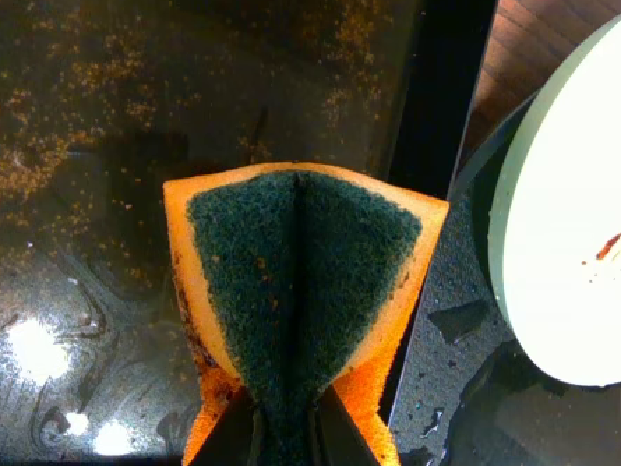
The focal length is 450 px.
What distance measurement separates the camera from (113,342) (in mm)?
168

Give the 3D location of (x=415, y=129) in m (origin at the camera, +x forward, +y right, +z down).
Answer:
(0.185, 0.042, -0.042)

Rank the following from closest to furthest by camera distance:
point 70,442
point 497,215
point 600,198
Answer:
point 70,442 < point 497,215 < point 600,198

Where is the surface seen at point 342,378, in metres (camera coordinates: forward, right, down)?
(0.082, 0.006, 0.027)

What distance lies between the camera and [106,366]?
0.168 m

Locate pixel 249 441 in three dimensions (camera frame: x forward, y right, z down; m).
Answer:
(0.067, -0.009, 0.031)

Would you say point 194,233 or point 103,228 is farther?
point 103,228

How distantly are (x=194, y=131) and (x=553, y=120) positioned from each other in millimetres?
142

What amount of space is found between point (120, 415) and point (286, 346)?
0.126 metres

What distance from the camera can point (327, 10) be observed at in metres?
0.176

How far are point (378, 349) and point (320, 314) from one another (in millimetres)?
14

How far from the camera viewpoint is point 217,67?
0.165m

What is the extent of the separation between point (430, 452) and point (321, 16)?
21.0cm

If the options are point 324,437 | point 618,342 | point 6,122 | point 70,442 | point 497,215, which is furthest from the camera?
point 618,342

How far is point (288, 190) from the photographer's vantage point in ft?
0.292

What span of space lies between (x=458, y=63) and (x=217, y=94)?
8.9 centimetres

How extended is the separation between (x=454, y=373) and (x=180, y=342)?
0.135m

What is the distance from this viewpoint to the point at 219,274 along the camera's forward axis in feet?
0.270

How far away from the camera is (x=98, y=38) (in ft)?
0.493

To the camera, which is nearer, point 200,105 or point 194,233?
point 194,233

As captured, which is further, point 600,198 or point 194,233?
point 600,198

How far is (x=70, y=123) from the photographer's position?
0.496 ft

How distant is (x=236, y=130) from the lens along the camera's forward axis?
171mm
